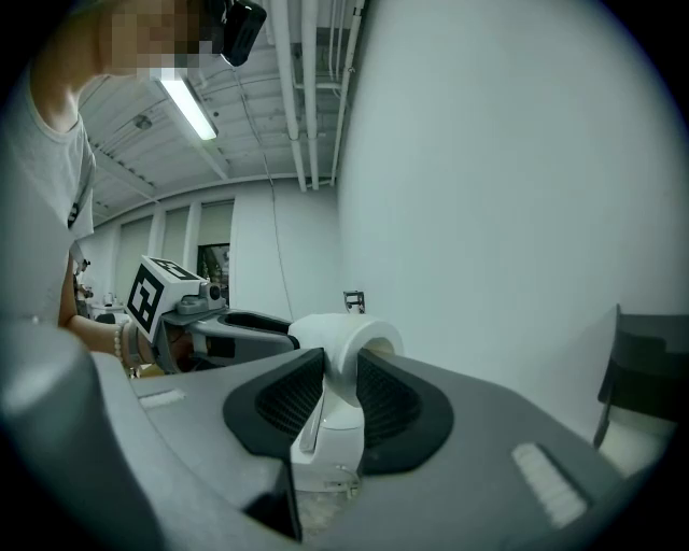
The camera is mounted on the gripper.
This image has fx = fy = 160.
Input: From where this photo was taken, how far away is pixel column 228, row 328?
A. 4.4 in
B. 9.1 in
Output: A.
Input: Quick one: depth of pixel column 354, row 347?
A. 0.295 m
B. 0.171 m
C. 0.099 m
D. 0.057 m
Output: C.
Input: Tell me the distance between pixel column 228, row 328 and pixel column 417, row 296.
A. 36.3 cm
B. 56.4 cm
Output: A.
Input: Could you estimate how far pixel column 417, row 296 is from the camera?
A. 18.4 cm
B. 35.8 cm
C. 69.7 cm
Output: B.
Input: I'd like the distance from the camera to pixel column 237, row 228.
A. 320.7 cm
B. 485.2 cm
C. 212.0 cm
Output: C.
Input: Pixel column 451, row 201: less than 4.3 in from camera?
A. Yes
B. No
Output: B.
